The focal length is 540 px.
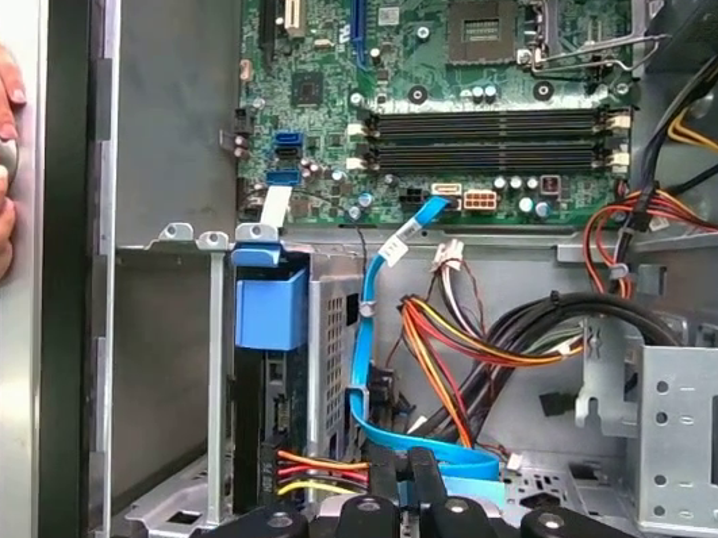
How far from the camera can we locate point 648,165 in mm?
296

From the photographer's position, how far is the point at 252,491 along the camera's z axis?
0.212 meters

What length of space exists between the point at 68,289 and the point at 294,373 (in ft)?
0.304

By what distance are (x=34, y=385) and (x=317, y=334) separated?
0.322 m

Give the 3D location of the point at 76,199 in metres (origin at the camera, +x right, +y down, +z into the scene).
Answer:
(-0.109, -0.027, 0.206)

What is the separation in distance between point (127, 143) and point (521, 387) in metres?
0.266

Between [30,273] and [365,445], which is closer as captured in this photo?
[365,445]

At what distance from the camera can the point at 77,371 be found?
0.206m

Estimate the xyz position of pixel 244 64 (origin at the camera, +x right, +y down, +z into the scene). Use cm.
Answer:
(-7.7, -13.7, 35.6)

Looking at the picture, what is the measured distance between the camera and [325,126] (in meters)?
0.347

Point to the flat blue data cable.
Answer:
(369, 335)

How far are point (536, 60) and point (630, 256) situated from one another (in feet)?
0.421

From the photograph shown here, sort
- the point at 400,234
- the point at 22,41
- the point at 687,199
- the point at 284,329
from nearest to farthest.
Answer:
the point at 284,329, the point at 400,234, the point at 687,199, the point at 22,41

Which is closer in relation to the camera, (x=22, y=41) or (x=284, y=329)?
(x=284, y=329)

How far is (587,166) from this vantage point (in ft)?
1.005

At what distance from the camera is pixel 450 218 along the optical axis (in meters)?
0.330

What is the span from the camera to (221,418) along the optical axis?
0.704 feet

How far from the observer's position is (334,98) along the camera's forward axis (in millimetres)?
346
